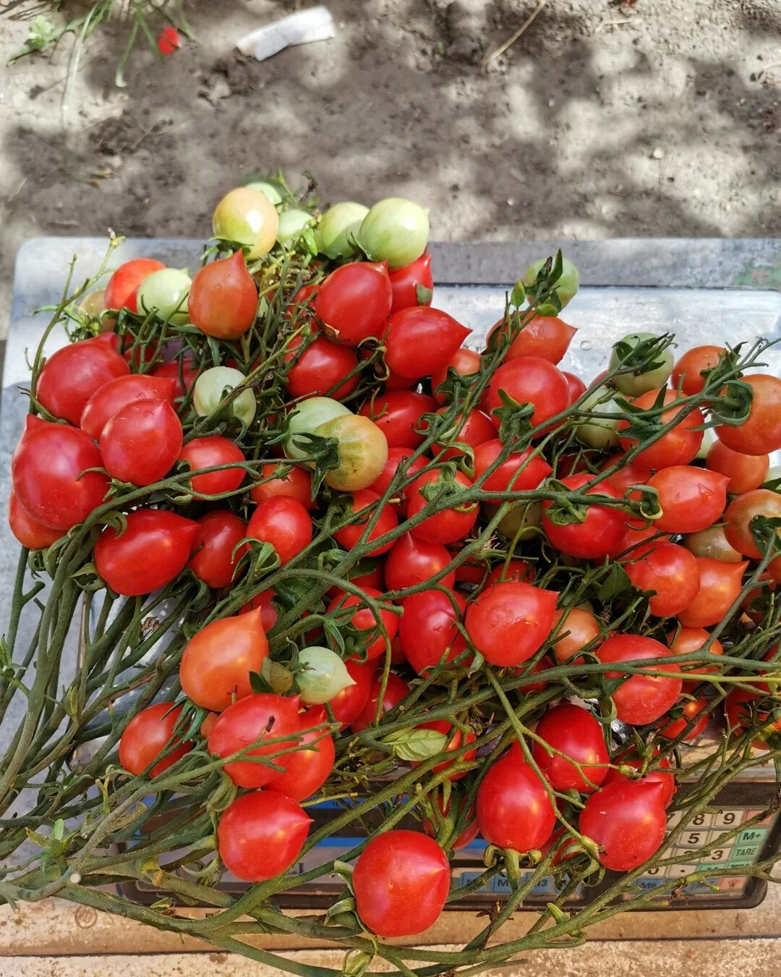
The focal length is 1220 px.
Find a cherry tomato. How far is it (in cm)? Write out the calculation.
Pixel: (56, 474)
Edge pixels: (31, 415), (75, 525)
Size in pixels = sqrt((75 - 31)^2 + (525 - 415)^2) = 118 px
Real size ≈ 4.6 cm
Distance from the camera = focal length * real size / size in pixels = 1220 * 4.6 / 118 = 47.6 cm
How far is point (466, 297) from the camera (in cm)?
69.6
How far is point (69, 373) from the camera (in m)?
0.506
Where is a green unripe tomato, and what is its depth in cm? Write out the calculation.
Pixel: (395, 231)
Edge pixels: (366, 253), (424, 208)
Size in pixels = sqrt((424 - 366)^2 + (253 - 208)^2) = 73 px
Real size ≈ 3.3 cm
Distance from the camera = focal length * real size / size in pixels = 1220 * 3.3 / 73 = 55.2 cm
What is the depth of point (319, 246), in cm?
56.9
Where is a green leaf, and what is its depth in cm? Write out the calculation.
Pixel: (416, 744)
Edge pixels: (382, 742), (446, 742)
Size in pixels = 446 - 382 = 64 px
Real size ≈ 2.4 cm
Distance from the camera = focal length * real size / size in pixels = 1220 * 2.4 / 64 = 45.8 cm
